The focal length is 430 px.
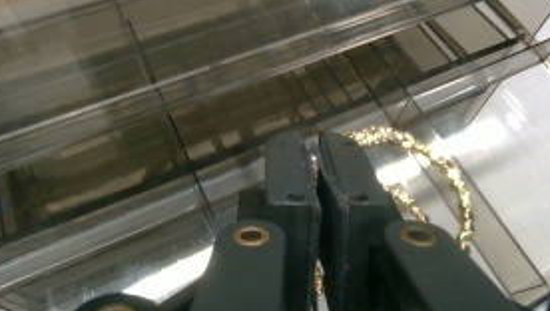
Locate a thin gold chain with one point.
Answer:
(445, 164)

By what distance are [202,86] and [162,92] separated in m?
0.011

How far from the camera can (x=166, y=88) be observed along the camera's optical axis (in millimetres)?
117

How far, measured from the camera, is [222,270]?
0.214ft

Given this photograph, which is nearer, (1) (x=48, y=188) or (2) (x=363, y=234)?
(2) (x=363, y=234)

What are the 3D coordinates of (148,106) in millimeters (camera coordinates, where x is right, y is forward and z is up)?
(-34, 114, 13)

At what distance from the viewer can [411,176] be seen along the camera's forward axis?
0.735 feet

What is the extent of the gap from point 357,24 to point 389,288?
8.3 cm

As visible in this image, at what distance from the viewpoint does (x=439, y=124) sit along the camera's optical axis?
23.3 centimetres

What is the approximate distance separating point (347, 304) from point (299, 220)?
0.060ft

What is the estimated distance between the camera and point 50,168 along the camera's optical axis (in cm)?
20.2

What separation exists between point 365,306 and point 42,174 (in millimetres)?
173

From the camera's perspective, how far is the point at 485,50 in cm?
17.7

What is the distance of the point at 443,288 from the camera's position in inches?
2.40

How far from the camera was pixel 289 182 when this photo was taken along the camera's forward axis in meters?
0.087

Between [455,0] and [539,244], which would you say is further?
[539,244]

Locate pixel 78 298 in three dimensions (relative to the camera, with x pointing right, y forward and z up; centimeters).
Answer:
(-8.6, 18.7, -6.2)

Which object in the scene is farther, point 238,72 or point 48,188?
point 48,188
